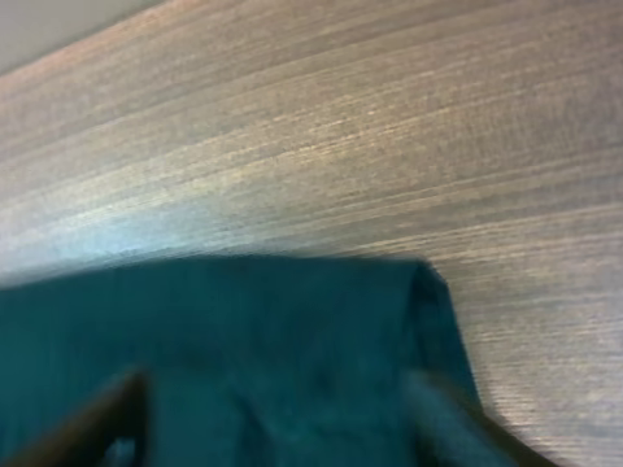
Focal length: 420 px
### Can you tell me whether pixel (207, 258) or pixel (486, 300) is closer to the camera?
pixel (486, 300)

### Depth of pixel (297, 82) from the viewer in metres? Just the number.
0.275

### Is pixel (140, 145) more remote from the camera than pixel (452, 367)? Yes or no?
yes

### How far into the scene is pixel (615, 286), counting from the camera in metres? Just the number.
0.197

### need distance pixel (297, 82) to pixel (140, 145)
Answer in metres. Just the number.
0.124

### Depth to pixel (565, 29), please. Answer in metres. Just the number.
0.234

